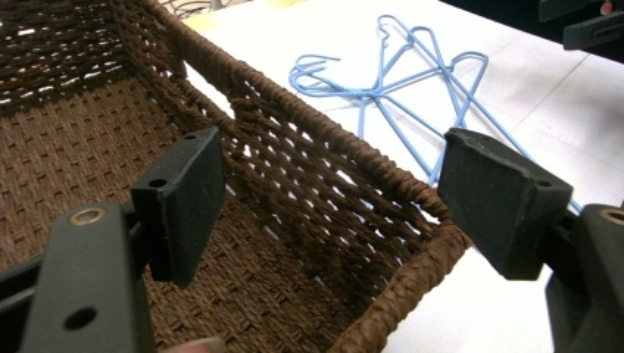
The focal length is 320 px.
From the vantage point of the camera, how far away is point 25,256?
0.690ft

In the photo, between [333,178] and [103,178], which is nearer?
[333,178]

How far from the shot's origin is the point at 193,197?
8.3cm

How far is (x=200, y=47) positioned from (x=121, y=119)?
6.19 inches

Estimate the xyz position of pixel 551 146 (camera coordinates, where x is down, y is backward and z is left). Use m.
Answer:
(-0.031, -0.327, -0.247)

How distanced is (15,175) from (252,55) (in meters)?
0.274

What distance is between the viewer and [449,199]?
0.335 feet

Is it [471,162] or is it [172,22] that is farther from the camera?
[172,22]

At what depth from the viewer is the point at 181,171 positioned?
0.079 metres

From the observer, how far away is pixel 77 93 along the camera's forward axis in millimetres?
327

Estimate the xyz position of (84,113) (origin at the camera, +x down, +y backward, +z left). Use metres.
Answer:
(-0.061, -0.307, 0.220)

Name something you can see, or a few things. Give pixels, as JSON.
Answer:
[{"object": "hangers", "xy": [396, 84]}]

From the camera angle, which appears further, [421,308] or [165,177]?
[421,308]

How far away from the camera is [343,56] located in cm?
42.5

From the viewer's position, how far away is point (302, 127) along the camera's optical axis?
159 millimetres

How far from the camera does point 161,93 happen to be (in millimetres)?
304

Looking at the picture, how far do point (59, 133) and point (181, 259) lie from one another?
0.294 meters

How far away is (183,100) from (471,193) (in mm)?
233
